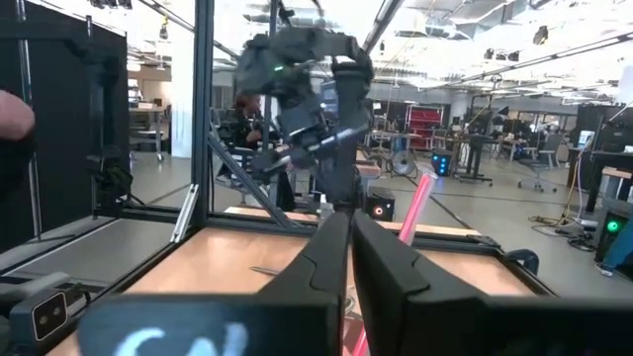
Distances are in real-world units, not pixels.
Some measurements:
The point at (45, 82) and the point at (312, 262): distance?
135 inches
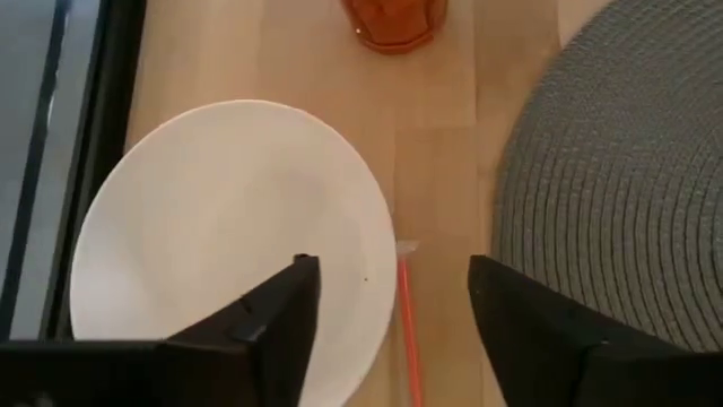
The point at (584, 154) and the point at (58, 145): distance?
13 inches
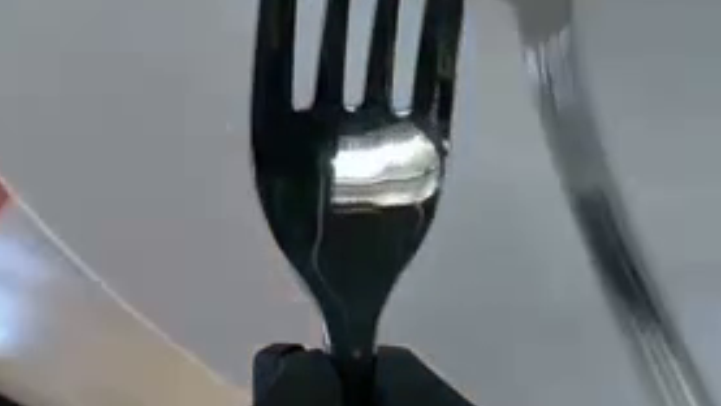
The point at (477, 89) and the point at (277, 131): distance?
2 inches
